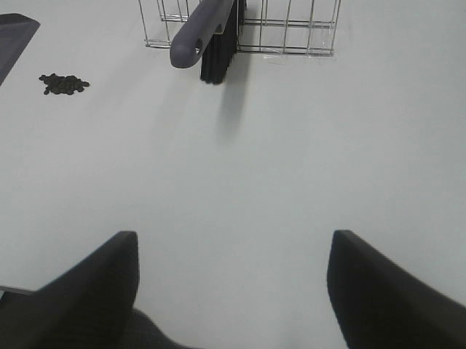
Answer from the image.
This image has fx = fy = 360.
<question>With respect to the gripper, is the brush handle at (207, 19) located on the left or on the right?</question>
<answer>left</answer>
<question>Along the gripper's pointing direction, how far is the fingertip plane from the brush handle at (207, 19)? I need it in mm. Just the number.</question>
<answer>328</answer>
